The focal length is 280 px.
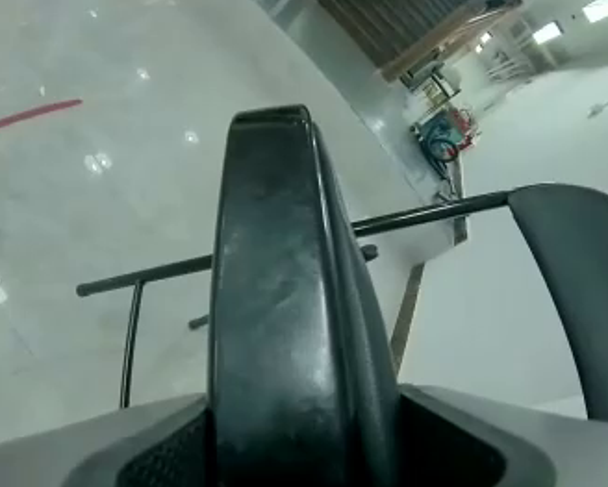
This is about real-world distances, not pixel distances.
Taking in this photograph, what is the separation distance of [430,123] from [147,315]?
2.354 meters

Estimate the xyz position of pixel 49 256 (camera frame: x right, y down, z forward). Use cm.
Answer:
(-57.4, 2.4, 50.6)

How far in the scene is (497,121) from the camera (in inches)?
124.03

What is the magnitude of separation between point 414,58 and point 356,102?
1.715 m

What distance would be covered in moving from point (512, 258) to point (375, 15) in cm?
328.3

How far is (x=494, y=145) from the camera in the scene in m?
2.491

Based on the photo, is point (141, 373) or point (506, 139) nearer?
point (141, 373)

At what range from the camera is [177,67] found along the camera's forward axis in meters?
1.062

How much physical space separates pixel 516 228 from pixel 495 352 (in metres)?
0.757

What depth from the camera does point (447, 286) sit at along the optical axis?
1226 millimetres

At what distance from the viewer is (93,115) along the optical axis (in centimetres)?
71.6

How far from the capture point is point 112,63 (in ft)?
2.747

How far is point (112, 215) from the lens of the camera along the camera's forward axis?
64.7cm

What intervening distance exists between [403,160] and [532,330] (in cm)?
116.4

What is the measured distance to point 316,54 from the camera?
144.9cm

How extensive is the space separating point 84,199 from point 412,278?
59.70 inches

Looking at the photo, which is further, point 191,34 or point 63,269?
point 191,34

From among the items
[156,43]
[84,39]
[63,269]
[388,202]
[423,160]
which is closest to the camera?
[63,269]

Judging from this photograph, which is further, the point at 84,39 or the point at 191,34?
the point at 191,34

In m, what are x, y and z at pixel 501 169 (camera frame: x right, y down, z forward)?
(1.540, -0.593, 1.893)

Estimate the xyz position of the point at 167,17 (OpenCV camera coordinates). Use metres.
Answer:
(-0.725, -1.212, 1.184)

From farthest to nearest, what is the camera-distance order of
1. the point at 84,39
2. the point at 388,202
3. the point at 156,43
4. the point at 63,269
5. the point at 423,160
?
the point at 423,160
the point at 388,202
the point at 156,43
the point at 84,39
the point at 63,269

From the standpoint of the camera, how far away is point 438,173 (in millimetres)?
2127
